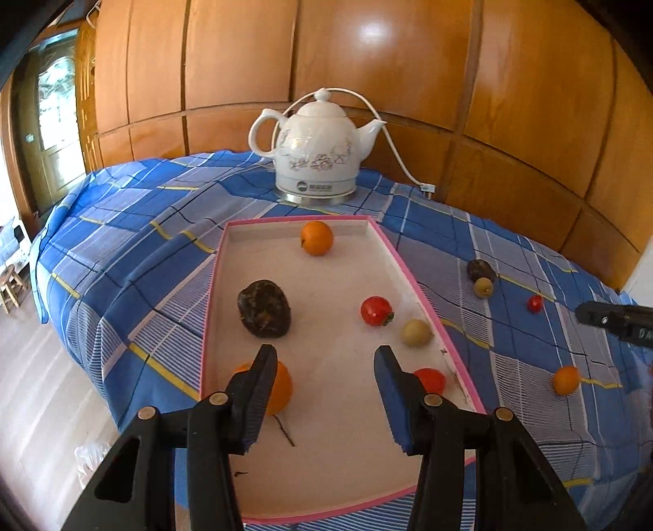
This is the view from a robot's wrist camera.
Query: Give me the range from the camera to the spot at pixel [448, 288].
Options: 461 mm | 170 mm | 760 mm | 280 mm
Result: 280 mm
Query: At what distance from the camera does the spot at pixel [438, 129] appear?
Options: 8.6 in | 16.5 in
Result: 16.5 in
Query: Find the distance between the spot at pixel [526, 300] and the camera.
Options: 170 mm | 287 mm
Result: 287 mm
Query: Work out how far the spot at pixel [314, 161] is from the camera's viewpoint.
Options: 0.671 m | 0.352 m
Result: 0.352 m
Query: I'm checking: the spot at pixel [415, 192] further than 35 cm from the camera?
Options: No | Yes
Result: Yes
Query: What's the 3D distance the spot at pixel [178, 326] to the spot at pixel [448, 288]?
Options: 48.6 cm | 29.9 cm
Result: 29.9 cm
